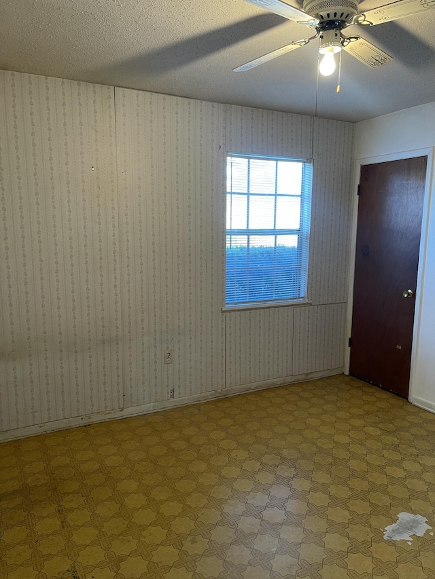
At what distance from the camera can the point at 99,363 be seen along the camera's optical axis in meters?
3.22

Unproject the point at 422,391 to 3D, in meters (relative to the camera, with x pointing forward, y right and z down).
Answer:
(3.58, 1.77, 0.88)

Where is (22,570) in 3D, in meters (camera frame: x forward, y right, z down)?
(1.86, -0.87, 1.26)

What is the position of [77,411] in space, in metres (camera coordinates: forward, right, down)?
(3.18, -1.07, 0.94)

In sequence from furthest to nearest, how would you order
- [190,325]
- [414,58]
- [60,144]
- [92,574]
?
[190,325] → [60,144] → [414,58] → [92,574]

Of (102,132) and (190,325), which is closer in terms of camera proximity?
(102,132)

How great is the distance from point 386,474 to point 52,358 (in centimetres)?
240

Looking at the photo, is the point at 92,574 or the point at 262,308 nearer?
the point at 92,574

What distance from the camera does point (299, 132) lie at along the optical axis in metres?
3.81

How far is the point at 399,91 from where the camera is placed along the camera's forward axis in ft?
9.94

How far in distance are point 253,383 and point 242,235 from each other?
1.39 m

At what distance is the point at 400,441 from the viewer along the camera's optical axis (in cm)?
300

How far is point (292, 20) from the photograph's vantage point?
64.1 inches

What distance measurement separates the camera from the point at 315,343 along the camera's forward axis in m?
4.20

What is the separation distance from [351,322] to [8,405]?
10.5 ft

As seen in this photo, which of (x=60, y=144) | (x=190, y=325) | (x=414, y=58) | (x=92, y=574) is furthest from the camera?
(x=190, y=325)

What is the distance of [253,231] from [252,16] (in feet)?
6.37

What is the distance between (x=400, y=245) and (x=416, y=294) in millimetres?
454

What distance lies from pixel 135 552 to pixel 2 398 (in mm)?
1552

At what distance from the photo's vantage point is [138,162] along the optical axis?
317 cm

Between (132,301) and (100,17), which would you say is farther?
(132,301)

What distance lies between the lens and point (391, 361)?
3.85 m

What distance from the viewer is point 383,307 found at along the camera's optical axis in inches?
153
